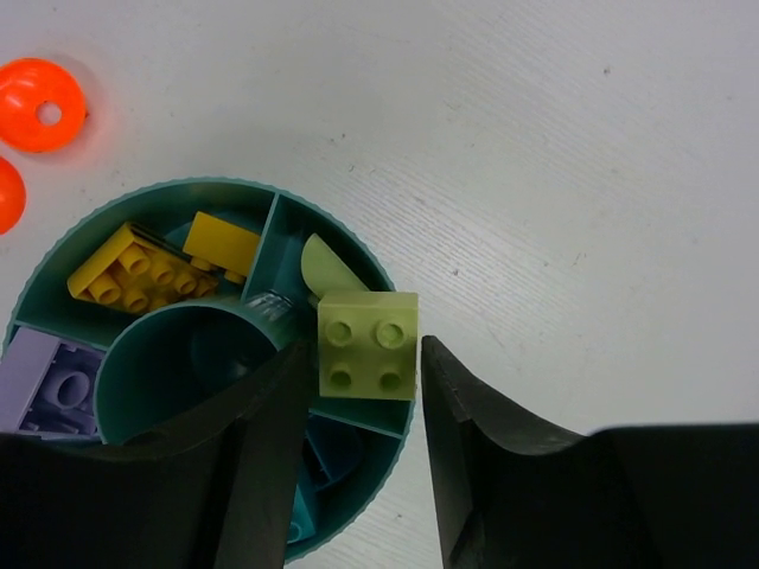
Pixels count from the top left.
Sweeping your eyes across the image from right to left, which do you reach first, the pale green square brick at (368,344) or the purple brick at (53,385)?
the pale green square brick

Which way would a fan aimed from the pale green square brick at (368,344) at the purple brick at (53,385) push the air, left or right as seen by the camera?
left

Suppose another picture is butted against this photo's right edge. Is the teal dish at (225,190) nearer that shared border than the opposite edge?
no

